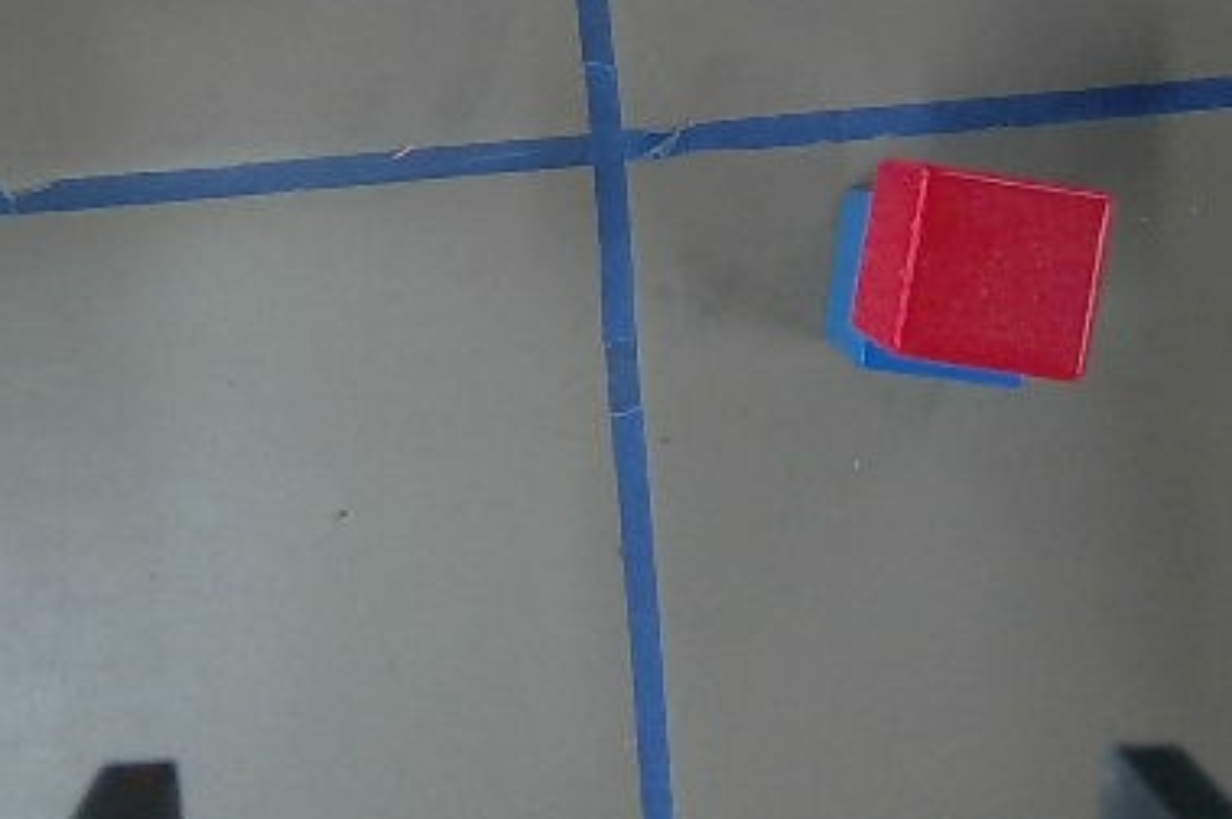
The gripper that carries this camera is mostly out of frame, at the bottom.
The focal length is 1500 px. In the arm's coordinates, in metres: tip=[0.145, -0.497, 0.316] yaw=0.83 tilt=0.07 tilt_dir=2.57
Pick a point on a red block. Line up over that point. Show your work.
Red block: pixel (986, 274)
Spot straight below the gripper: (574, 399)
Gap right in the picture ≈ 0.102 m
Gap up in the picture ≈ 0.044 m
Picture right, in the arm's axes = (cos(yaw), sin(yaw)) = (cos(0.83), sin(0.83)) = (0.675, 0.738)
Picture up, in the arm's axes = (-sin(yaw), cos(yaw)) = (-0.738, 0.675)
Move = gap right * picture right + gap up * picture up = 0.102 * (0.675, 0.738) + 0.044 * (-0.738, 0.675) = (0.036, 0.105) m
Target = tip + move = (0.145, -0.497) + (0.036, 0.105) = (0.181, -0.392) m
Distance to move = sqrt(0.036^2 + 0.105^2) = 0.111 m
Lined up to begin with (within 0.02 m)? 0.111 >= 0.02, so no
